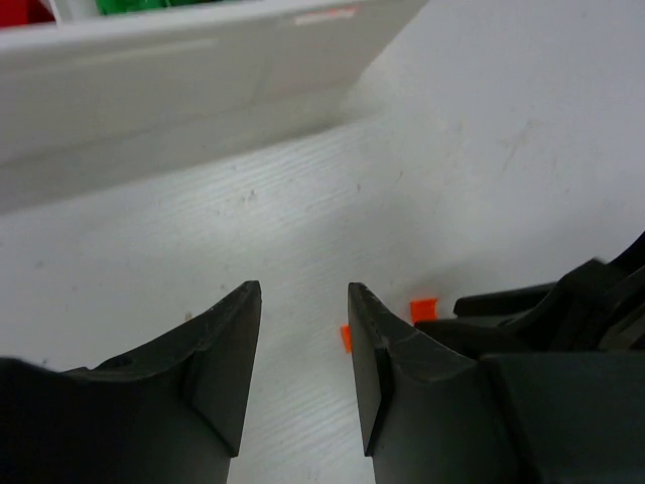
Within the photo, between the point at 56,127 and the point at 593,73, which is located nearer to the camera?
the point at 56,127

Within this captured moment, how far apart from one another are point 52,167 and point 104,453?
0.670ft

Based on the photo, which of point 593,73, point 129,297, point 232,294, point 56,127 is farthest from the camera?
point 593,73

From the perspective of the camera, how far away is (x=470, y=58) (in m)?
0.292

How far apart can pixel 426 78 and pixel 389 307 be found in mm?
164

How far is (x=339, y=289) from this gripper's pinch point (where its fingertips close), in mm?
92

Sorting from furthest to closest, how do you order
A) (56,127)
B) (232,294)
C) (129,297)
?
(129,297), (56,127), (232,294)

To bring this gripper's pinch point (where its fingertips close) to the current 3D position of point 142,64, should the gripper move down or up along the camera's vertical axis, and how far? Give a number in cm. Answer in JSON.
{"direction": "up", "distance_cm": 8.9}

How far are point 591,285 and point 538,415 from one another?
114 millimetres

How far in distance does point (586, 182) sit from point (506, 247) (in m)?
0.098

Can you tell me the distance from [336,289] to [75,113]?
0.159 m

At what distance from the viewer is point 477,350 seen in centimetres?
18.1

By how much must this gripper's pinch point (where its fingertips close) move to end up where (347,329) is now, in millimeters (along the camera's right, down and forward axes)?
(19, 32, 86)

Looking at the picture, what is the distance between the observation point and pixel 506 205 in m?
0.283

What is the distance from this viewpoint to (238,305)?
11.6cm

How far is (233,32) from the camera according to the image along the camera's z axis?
6.10 inches

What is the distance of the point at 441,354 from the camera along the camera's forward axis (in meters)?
0.080

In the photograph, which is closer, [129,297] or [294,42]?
[294,42]

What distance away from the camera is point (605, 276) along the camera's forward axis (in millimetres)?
125

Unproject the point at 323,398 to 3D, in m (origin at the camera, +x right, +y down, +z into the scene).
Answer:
(-0.001, 0.087, 0.228)

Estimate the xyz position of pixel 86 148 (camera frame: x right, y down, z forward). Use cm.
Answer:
(-12.8, -5.3, 21.0)

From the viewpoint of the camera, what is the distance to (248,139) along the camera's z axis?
0.236 metres

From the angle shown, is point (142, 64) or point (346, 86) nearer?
point (142, 64)

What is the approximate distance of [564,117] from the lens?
1.024 feet

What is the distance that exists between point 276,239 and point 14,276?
5.22 inches

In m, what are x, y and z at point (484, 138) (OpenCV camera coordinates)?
(0.116, -0.079, 0.286)

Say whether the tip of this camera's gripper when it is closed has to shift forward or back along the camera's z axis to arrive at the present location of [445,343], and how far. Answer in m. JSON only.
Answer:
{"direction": "forward", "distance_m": 0.050}
